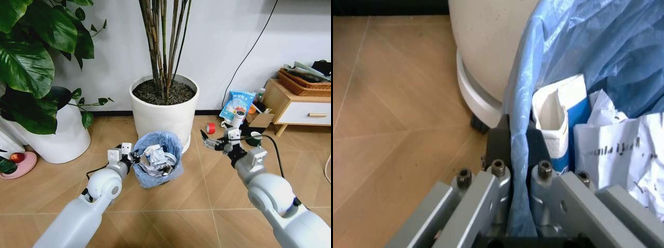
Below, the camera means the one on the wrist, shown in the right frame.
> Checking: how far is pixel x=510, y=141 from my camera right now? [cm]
The distance from the camera to pixel x=510, y=141 is 10.9 cm.
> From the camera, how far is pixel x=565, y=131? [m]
Pixel x=565, y=131 sits 0.150 m from the camera.
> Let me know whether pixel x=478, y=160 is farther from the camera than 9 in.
Yes
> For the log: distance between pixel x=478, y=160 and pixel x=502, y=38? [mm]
The 3D distance between pixel x=478, y=160 and pixel x=502, y=38 comes to 269 mm.
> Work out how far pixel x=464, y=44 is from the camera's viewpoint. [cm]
From the viewpoint of this photo, pixel x=464, y=44 is 33.0 cm away.
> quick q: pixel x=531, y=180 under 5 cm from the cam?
No
